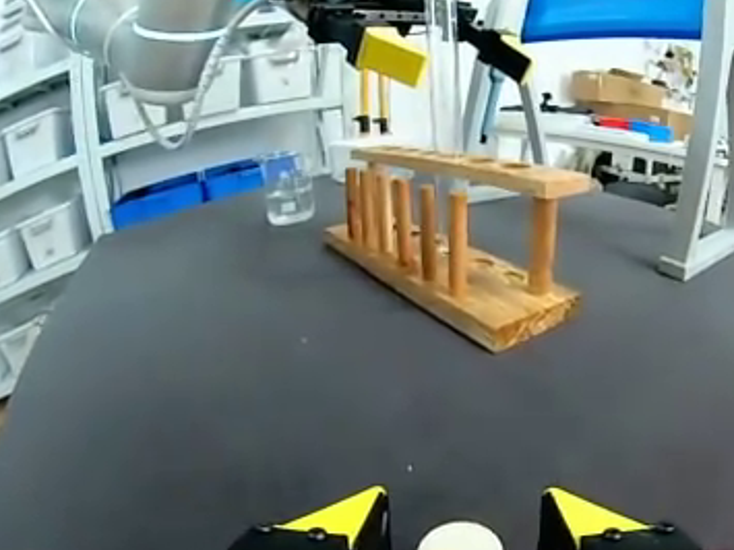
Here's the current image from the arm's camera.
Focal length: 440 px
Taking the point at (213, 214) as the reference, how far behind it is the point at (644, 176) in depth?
Roughly 209.3 cm.
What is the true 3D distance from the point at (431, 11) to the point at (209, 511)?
Just about 29.8 cm.
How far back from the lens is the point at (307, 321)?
Close to 27.1 cm.
